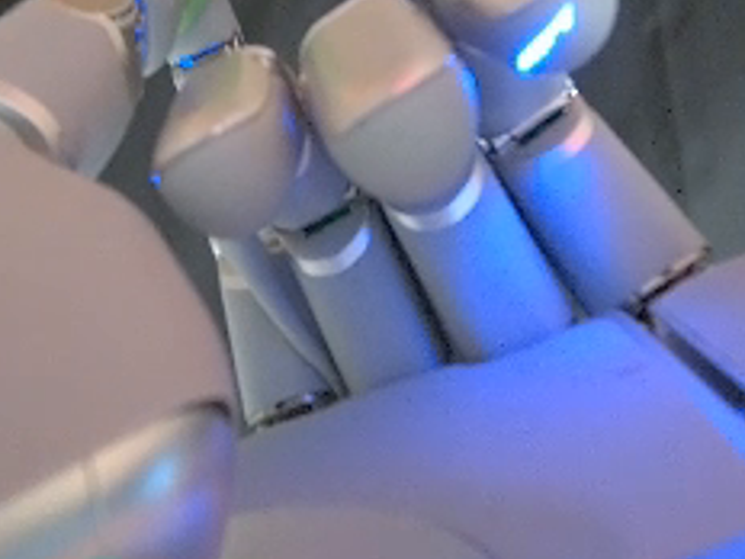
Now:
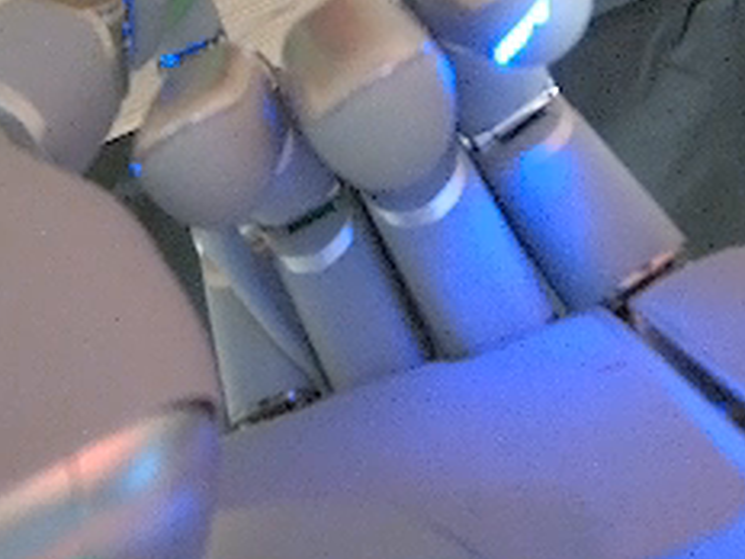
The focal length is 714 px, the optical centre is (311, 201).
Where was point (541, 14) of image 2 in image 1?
moved
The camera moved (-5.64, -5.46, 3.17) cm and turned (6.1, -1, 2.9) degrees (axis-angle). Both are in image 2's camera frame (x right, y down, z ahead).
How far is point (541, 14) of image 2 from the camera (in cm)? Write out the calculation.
Same point in image 1: it moved, so can't triangulate
Estimated depth ≈ 7.7 cm
